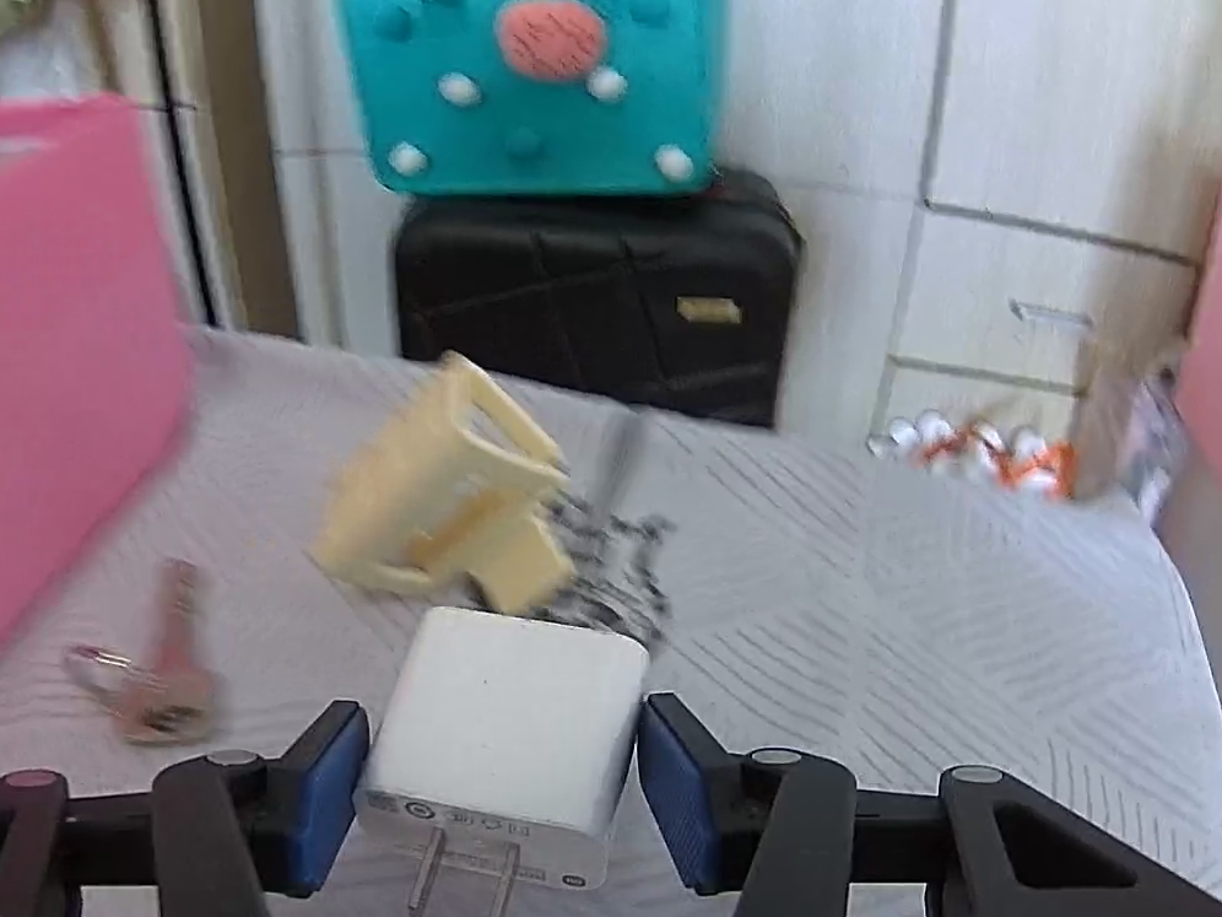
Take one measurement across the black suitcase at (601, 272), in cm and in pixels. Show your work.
Physical span ~ 34.7 cm
Edge pixels: (394, 235), (794, 307)
Span in the image = sqrt((794 - 394)**2 + (307 - 235)**2) = 406 px
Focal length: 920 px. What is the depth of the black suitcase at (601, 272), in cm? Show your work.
Distance = focal length * physical span / span in the image = 920 * 34.7 / 406 = 78.6 cm
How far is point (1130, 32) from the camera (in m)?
0.64
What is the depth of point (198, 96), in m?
1.06
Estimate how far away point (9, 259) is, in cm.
19.1
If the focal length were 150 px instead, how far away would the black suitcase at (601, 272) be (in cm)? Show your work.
Distance = focal length * physical span / span in the image = 150 * 34.7 / 406 = 12.8 cm
